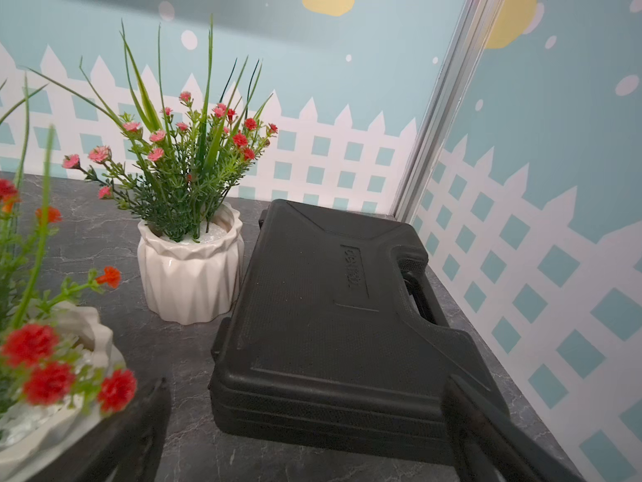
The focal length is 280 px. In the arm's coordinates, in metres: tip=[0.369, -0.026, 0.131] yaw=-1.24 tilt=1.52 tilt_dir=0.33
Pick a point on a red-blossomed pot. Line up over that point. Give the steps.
Red-blossomed pot: pixel (190, 274)
Spot straight below the gripper: (287, 480)
Offset right in the image ≈ -0.088 m
Offset up in the image ≈ 0.123 m
Image right, in the arm's axes = (cos(yaw), sin(yaw)) = (cos(-1.24), sin(-1.24)) = (0.325, -0.946)
Image up, in the arm's axes = (-sin(yaw), cos(yaw)) = (0.946, 0.325)
Move = offset right × image right + offset up × image up = -0.088 × (0.325, -0.946) + 0.123 × (0.946, 0.325) = (0.088, 0.123) m
Goal = tip + move = (0.369, -0.026) + (0.088, 0.123) = (0.457, 0.097) m
Distance to move = √(0.088² + 0.123²) = 0.151 m
Lined up before moving (within 0.02 m)? 0.151 ≥ 0.02, so no
